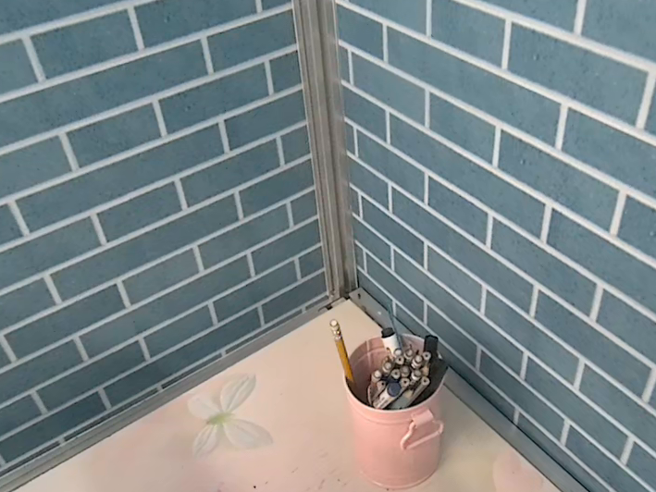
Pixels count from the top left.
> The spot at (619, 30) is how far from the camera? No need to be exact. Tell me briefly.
Seen from the camera, the spot at (619, 30) lies at a depth of 16in.
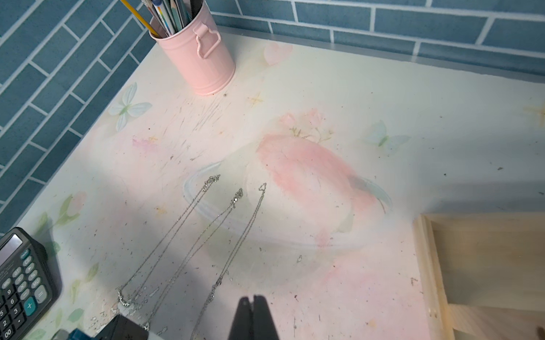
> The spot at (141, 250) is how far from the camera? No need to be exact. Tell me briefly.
Seen from the camera, the spot at (141, 250) lies at a depth of 13in.
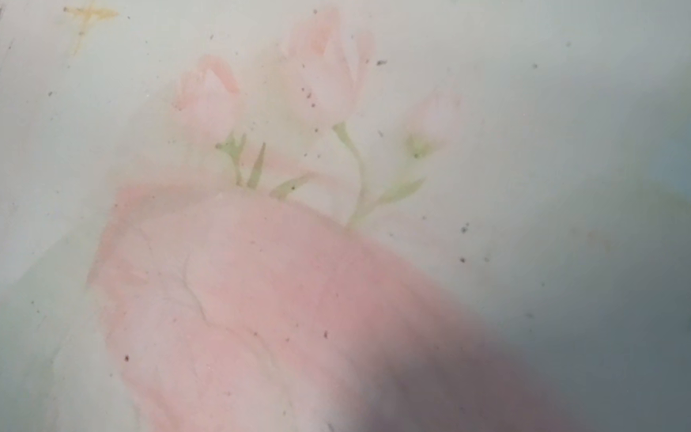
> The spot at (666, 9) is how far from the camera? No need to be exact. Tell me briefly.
Seen from the camera, the spot at (666, 9) lies at a depth of 4in.
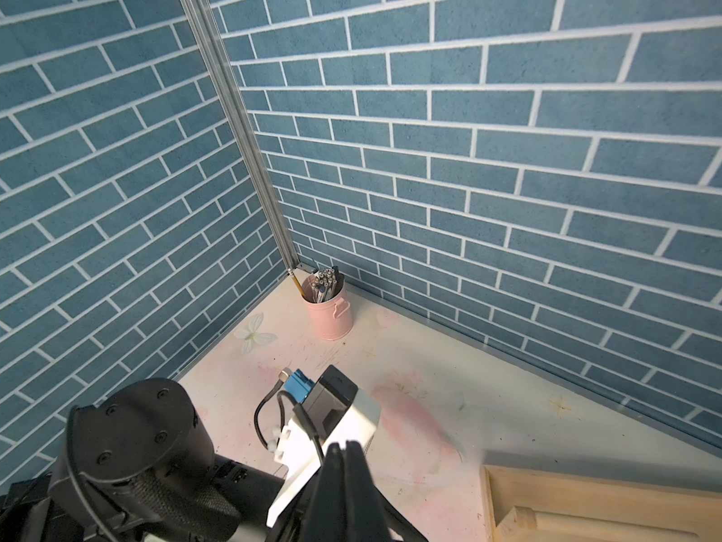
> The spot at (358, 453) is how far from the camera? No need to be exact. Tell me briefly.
Seen from the camera, the spot at (358, 453) lies at a depth of 3in.
